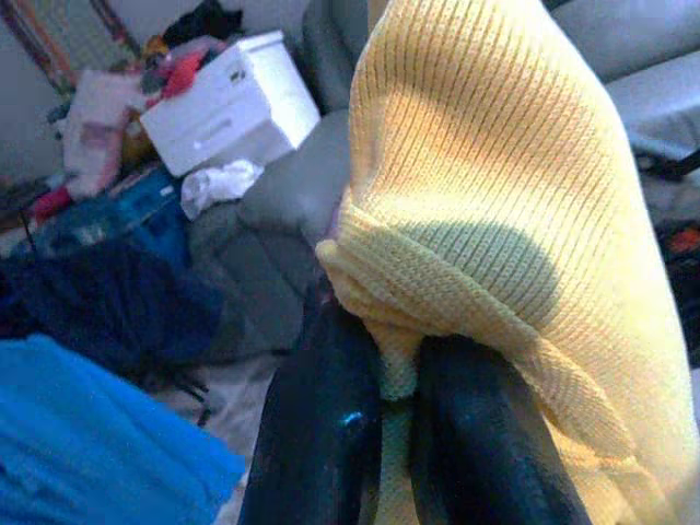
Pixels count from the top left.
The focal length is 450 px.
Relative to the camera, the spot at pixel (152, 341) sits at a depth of 86.5 centimetres.
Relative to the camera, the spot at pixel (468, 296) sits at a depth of 6.3 centimetres.
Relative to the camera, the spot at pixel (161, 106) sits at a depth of 112.4 centimetres.
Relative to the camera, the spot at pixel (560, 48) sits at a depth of 6.7 centimetres.
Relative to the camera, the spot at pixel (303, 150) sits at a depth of 116.1 centimetres.
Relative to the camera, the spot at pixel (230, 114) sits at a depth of 109.5 centimetres.
